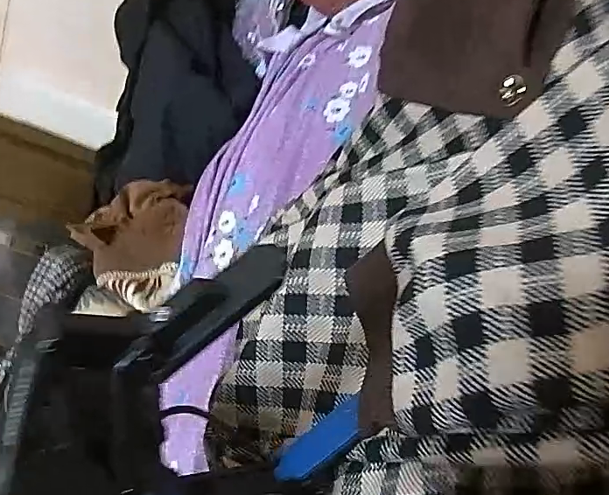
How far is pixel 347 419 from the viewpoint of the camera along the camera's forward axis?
0.232 meters

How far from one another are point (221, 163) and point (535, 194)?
0.435 m

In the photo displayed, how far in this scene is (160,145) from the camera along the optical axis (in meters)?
0.642

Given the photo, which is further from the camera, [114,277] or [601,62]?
[114,277]

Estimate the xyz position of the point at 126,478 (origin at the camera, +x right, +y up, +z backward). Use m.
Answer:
(-0.066, -0.081, -0.175)

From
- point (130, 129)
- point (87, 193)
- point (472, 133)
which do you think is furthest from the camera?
point (87, 193)

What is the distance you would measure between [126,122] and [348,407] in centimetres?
71.4

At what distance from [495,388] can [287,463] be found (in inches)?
4.48

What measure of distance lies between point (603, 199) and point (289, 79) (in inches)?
17.83

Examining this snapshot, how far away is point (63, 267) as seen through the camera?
0.796 m

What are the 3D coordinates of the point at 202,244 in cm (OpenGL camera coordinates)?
(-10.8, 0.5, -56.8)

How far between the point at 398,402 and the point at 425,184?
0.394ft

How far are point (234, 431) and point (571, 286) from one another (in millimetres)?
220

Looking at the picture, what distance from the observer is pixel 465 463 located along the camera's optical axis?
0.563 ft

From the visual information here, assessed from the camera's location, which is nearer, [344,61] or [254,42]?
[344,61]

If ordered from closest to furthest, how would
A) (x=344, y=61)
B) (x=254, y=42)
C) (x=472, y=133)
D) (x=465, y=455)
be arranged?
(x=465, y=455), (x=472, y=133), (x=344, y=61), (x=254, y=42)

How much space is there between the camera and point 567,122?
19.4 centimetres

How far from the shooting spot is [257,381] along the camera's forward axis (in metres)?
0.298

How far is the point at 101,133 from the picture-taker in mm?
1281

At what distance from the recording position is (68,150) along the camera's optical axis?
4.061ft

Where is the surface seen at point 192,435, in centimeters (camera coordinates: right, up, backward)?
(-9.6, -15.4, -42.2)

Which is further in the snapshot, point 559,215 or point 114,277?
point 114,277

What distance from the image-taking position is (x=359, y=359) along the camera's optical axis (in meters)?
0.257
